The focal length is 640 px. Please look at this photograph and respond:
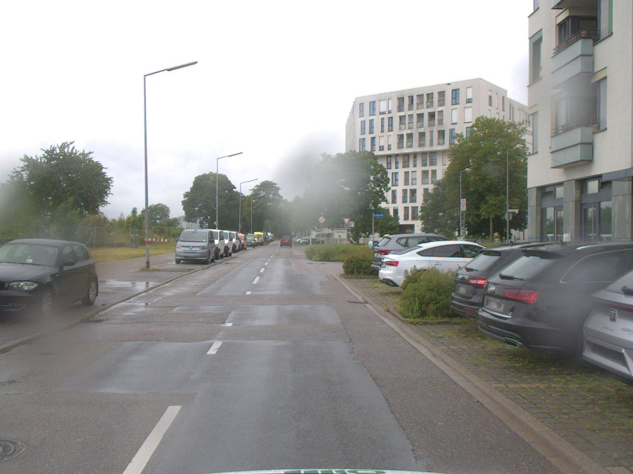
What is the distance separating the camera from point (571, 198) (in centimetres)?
2315

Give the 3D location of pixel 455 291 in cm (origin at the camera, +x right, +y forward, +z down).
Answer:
(257, 1188, 96)

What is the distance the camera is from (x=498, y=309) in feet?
26.4

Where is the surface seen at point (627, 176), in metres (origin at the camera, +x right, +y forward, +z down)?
(9.31, 19.35, -1.73)

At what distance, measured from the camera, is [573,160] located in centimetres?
2194

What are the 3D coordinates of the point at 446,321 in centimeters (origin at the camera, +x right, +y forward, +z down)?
(239, 1178, 148)

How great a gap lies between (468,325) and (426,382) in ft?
14.9

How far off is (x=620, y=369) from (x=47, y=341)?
7.73m

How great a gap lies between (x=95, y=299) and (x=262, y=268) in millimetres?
14155

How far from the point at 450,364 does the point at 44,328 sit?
270 inches

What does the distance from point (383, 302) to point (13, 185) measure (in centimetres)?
7431

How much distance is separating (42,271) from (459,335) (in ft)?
24.4

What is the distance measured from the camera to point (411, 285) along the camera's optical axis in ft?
41.7

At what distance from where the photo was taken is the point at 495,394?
6.51 meters

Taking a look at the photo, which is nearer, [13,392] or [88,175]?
[13,392]

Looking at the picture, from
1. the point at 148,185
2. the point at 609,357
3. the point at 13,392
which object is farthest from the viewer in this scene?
the point at 148,185

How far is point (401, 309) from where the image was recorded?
1314 centimetres

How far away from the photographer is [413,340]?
987 cm

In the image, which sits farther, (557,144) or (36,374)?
(557,144)

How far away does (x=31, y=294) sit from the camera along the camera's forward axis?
37.2 ft

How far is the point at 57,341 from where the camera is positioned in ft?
31.3

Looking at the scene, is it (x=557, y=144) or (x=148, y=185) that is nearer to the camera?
(x=557, y=144)

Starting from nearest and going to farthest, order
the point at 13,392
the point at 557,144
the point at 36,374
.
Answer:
1. the point at 13,392
2. the point at 36,374
3. the point at 557,144
